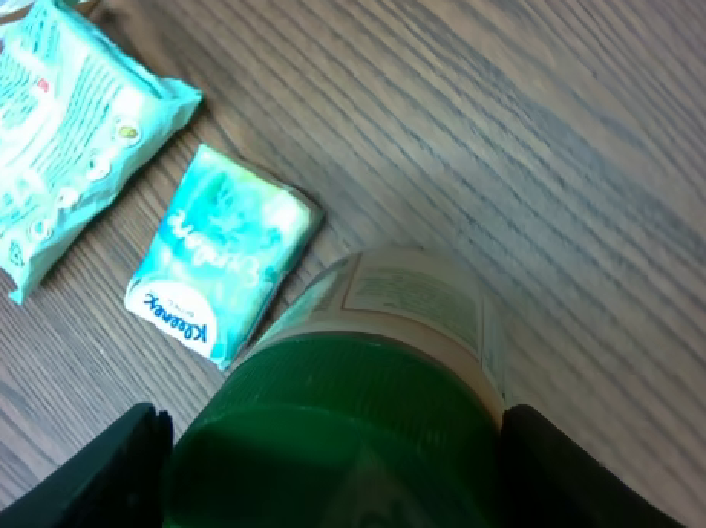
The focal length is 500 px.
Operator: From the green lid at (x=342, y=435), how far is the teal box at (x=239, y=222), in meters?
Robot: Roughly 0.127 m in a straight line.
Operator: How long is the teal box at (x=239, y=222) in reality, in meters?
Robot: About 0.072 m.
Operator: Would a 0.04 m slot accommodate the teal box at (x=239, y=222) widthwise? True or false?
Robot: false
